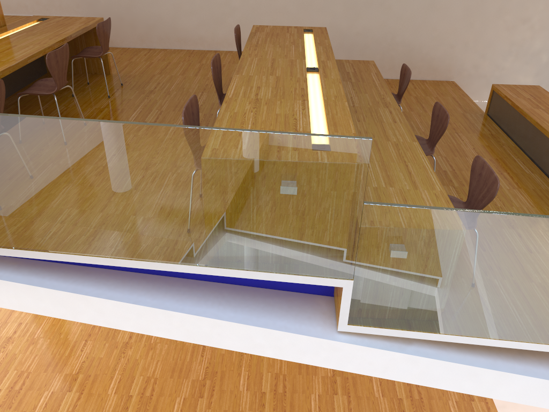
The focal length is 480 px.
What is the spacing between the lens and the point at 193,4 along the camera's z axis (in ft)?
20.3

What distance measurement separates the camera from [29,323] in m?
5.87

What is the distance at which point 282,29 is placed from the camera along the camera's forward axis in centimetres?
476

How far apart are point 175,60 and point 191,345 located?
3.49 m

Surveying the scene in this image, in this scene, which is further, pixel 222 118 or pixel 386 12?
pixel 386 12

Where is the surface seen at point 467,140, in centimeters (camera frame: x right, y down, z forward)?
(194, -65, 478)

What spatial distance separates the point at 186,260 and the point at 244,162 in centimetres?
67

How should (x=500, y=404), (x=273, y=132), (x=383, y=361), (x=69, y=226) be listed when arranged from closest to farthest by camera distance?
(x=273, y=132)
(x=69, y=226)
(x=383, y=361)
(x=500, y=404)

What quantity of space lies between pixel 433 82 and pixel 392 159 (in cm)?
405

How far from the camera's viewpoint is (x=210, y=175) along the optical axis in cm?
220

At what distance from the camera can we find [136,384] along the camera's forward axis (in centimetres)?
515

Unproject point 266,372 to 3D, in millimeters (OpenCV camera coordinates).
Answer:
(-84, 1794, 5140)

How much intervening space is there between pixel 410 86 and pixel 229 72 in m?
2.45

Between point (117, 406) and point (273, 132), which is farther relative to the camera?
point (117, 406)

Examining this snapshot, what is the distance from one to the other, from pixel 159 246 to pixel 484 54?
565cm

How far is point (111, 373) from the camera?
5.27 metres

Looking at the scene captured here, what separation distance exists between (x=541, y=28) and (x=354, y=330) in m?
5.56

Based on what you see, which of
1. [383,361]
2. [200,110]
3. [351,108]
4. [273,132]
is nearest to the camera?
[273,132]

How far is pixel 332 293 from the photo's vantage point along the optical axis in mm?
2861

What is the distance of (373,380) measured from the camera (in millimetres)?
5075

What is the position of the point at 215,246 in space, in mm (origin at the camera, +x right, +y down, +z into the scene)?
(-297, 205, 2409)

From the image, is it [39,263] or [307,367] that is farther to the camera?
[307,367]

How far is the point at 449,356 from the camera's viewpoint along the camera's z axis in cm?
258
